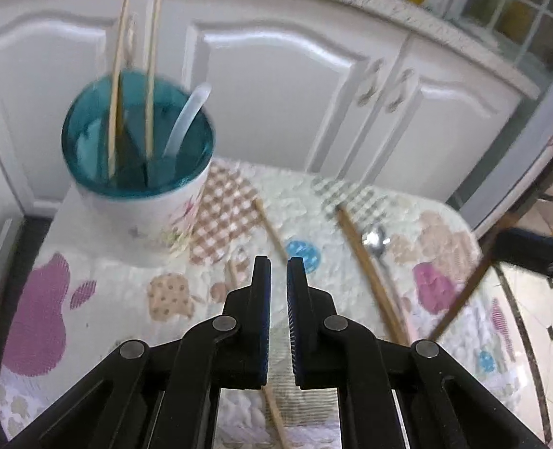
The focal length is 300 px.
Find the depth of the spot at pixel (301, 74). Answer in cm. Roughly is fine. 48 cm
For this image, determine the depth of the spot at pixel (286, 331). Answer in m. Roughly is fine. 0.26 m
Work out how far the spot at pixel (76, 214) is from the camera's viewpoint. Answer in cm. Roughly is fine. 27 cm
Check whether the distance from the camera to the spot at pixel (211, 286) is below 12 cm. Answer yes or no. no
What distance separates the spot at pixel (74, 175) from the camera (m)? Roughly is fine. 0.16 m
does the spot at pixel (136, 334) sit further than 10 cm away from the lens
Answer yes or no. yes
